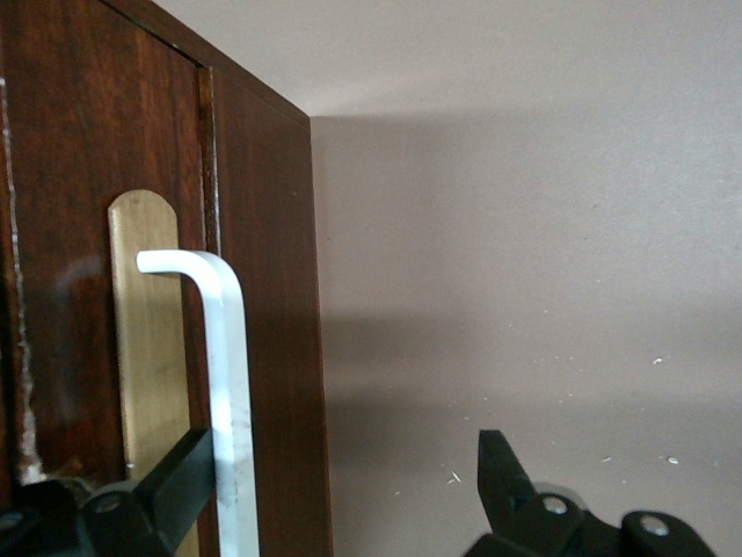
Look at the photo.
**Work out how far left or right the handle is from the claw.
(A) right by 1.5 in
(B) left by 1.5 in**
B

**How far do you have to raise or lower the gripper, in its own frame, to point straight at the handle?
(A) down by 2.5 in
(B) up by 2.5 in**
B

